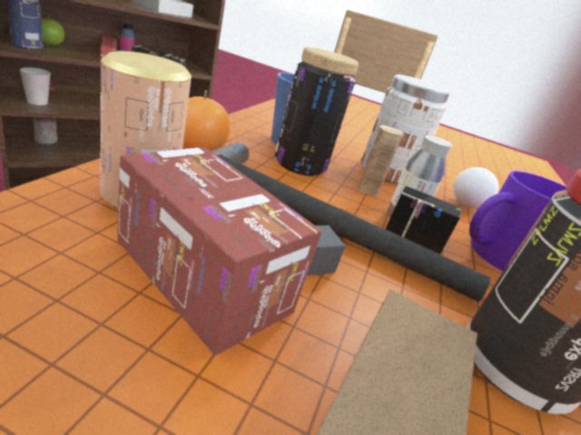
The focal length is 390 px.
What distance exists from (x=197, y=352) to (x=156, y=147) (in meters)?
0.165

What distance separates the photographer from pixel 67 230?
0.978 feet

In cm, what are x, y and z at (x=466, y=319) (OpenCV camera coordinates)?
(14.8, 8.6, 32.7)

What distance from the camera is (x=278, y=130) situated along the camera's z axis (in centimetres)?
56.3

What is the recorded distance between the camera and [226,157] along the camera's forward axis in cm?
42.8

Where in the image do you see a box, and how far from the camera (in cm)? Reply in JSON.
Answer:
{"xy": [213, 242], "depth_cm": 20.8}

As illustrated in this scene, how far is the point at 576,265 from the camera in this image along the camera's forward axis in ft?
0.716

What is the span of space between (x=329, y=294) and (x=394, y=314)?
6.3 centimetres

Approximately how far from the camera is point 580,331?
22.4 cm

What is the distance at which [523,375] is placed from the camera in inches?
9.81

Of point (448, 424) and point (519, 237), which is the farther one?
point (519, 237)

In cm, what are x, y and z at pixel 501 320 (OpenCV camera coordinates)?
(14.0, 6.8, 25.9)

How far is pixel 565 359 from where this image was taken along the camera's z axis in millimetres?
233

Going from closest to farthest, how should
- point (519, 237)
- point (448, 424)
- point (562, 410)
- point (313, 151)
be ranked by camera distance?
point (448, 424) < point (562, 410) < point (519, 237) < point (313, 151)

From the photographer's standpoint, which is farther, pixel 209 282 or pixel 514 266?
pixel 514 266

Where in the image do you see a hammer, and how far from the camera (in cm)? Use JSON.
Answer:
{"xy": [363, 230], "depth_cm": 37.2}

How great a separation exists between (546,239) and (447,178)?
429 millimetres

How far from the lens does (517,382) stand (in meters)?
0.253

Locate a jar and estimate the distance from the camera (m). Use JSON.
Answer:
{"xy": [315, 111], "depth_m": 0.456}

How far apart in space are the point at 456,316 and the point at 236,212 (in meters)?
0.212
